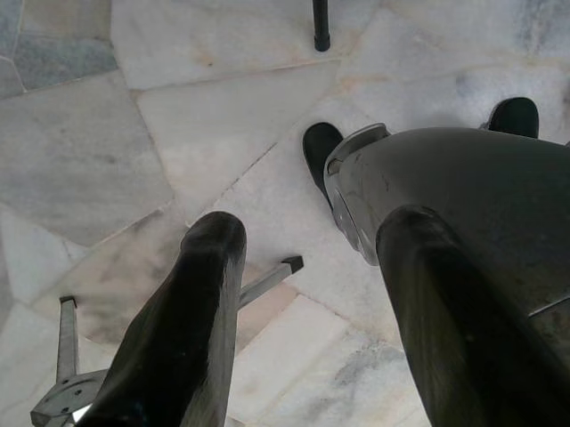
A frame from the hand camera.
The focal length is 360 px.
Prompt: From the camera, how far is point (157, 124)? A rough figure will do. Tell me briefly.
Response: Approximately 57 centimetres.

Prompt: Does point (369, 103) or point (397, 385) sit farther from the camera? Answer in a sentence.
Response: I think point (397, 385).

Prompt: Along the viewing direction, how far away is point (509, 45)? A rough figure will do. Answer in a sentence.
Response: It's roughly 53 centimetres from the lens.

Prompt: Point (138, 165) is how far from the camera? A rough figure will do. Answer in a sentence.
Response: It's 59 centimetres away.

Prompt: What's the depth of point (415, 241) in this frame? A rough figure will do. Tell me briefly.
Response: About 8 centimetres from the camera.

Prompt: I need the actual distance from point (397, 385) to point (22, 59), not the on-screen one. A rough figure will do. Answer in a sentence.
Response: That's roughly 84 centimetres.

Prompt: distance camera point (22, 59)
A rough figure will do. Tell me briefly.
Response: Estimated at 56 centimetres.

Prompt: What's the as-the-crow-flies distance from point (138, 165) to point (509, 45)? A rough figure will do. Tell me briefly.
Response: Close to 61 centimetres.

